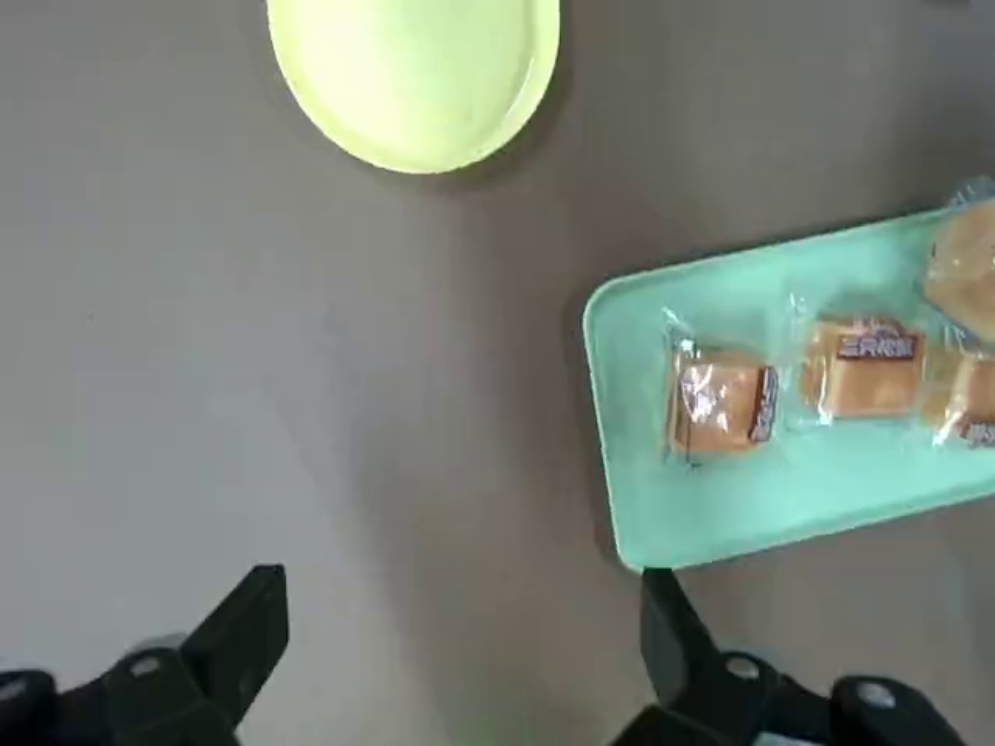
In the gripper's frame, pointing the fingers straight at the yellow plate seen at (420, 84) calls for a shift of 5 centimeters left and 22 centimeters up.
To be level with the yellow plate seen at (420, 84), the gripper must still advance 28 centimeters.
